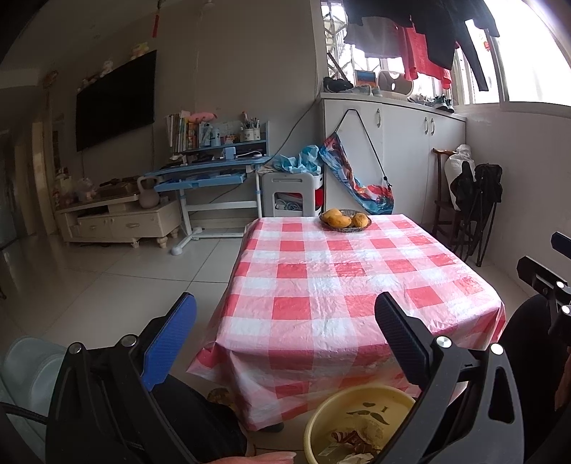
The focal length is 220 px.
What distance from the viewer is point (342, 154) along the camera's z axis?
1283mm

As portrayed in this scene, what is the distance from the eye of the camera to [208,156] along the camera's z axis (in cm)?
148.3

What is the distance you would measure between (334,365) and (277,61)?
5.783 feet

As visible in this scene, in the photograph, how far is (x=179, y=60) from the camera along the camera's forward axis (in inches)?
48.62

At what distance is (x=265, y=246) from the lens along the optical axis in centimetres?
50.7

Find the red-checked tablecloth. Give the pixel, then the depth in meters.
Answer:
[358,286], 0.353 meters

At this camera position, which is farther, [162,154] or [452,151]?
[162,154]

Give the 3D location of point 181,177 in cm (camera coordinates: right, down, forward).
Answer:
(-62.7, -33.0, 120.3)

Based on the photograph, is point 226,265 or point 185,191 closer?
point 226,265

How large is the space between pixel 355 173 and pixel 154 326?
4.693 ft

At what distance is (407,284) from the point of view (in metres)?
0.344

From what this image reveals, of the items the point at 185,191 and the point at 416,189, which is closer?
the point at 416,189

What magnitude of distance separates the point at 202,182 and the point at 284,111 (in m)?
0.810

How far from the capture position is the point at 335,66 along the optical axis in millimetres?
1432

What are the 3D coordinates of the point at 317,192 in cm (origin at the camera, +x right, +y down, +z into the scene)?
(20.5, -25.2, 139.6)

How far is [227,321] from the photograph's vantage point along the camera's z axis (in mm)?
283

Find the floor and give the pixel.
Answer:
(204,340)

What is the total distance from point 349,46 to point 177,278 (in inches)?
87.02

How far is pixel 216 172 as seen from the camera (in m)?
1.186
